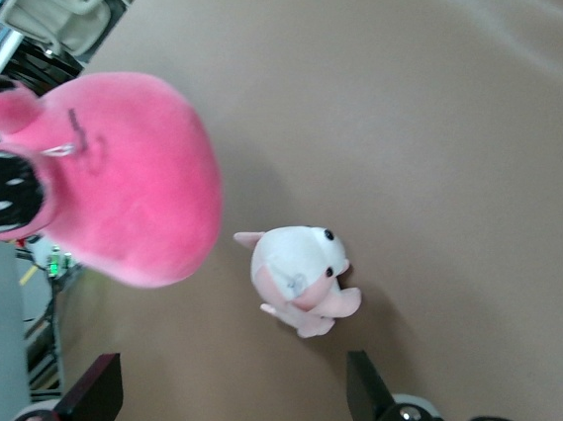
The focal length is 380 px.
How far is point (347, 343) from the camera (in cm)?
52.2
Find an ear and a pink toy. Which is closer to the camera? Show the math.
Ear: at (247, 239), depth ≈ 48.7 cm
Pink toy: at (298, 262), depth ≈ 42.3 cm
Compare the depths: 42.3 < 48.7
Closer: pink toy
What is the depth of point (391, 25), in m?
0.63
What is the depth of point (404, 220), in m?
0.52
